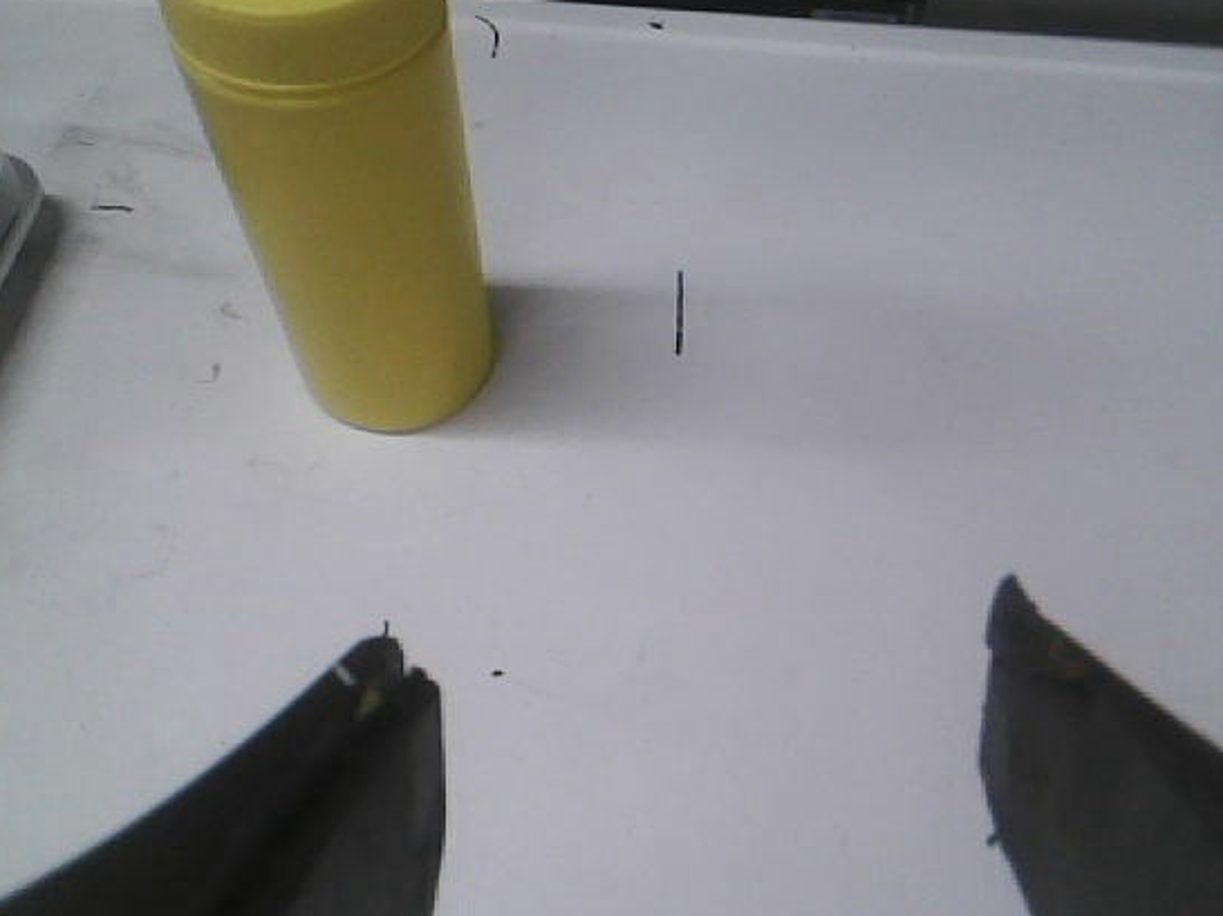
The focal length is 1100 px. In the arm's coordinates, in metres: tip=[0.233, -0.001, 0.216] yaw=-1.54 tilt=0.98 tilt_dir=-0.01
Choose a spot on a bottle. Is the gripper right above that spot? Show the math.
Bottle: at (303, 3)
Going straight down, the gripper lands: below the picture
Gap right in the picture ≈ -0.078 m
Gap up in the picture ≈ 0.158 m
Picture right, in the arm's axes = (cos(yaw), sin(yaw)) = (cos(-1.54), sin(-1.54)) = (0.031, -1.000)
Picture up, in the arm's axes = (-sin(yaw), cos(yaw)) = (1.000, 0.031)
Move = gap right × picture right + gap up × picture up = -0.078 × (0.031, -1.000) + 0.158 × (1.000, 0.031) = (0.156, 0.083) m
New position = tip + move = (0.233, -0.001) + (0.156, 0.083) = (0.389, 0.082) m
Distance to move = √(0.156² + 0.083²) = 0.177 m
Lined up (within 0.02 m)? 0.177 ≥ 0.02, so no
